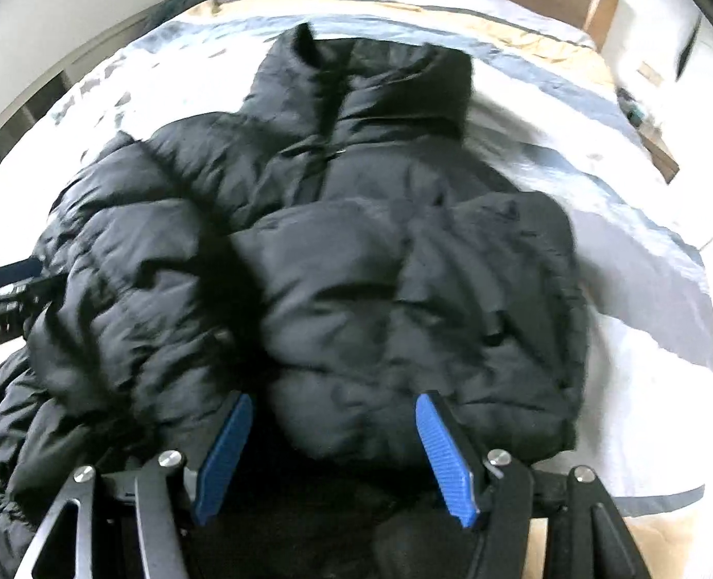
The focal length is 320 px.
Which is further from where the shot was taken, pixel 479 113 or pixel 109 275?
pixel 479 113

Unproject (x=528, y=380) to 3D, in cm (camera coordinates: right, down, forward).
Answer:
(9.6, 4.8, 15.1)

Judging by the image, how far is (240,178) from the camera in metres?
0.270

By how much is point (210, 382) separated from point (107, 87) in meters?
0.910

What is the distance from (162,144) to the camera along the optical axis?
0.276 meters

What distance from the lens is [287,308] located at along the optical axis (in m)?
0.166

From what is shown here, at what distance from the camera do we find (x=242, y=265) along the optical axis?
183 millimetres

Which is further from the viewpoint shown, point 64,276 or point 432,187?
point 432,187

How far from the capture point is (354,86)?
1.023 feet

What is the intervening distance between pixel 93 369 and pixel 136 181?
15.5 centimetres

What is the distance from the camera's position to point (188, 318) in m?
0.138

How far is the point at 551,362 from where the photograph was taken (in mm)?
160

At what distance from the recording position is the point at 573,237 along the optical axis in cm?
21.9

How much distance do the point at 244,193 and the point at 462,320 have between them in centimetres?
21.7

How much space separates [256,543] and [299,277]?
0.467ft

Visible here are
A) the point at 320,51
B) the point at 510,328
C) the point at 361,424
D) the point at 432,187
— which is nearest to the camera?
the point at 361,424

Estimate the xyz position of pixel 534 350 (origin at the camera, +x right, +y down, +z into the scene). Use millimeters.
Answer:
(103, 33, 159)

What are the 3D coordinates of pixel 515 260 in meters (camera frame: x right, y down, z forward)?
(0.096, -0.019, 0.173)

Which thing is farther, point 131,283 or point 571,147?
point 571,147

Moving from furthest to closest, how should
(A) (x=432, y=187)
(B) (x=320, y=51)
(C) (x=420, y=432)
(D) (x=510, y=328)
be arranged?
(B) (x=320, y=51) → (A) (x=432, y=187) → (D) (x=510, y=328) → (C) (x=420, y=432)

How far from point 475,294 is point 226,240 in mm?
157

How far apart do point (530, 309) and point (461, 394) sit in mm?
65

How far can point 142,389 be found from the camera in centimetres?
12.0
